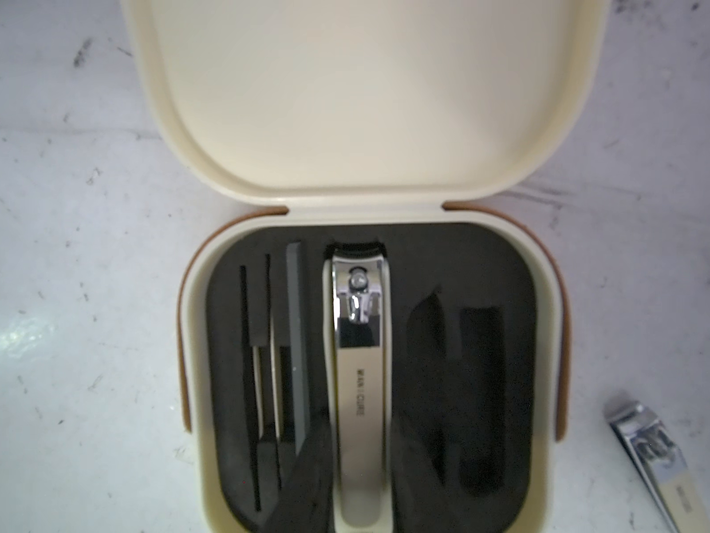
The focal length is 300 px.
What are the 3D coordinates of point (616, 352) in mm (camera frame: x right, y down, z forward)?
(89, 27, 101)

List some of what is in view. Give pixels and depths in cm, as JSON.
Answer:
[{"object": "open cream case", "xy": [366, 92], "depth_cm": 7.4}, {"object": "silver clipper", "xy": [360, 332], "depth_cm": 8.4}]

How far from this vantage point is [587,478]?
10.7cm

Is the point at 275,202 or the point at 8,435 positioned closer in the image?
the point at 275,202

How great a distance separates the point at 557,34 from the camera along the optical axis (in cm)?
6.8

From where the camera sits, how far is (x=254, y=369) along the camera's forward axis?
9.3 cm

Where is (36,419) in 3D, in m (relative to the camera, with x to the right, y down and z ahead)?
(-0.120, 0.054, 0.115)

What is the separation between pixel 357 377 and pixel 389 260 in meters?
0.032

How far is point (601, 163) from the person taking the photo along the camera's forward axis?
0.307 feet

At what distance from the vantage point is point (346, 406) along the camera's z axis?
0.284 feet

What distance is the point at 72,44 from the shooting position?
98 millimetres

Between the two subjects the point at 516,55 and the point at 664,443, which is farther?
the point at 664,443

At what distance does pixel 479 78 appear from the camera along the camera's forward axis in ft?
0.234

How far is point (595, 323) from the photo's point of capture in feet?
0.328

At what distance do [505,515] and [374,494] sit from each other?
0.041 m

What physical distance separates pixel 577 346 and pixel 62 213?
18.2 centimetres

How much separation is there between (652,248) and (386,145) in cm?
9.4
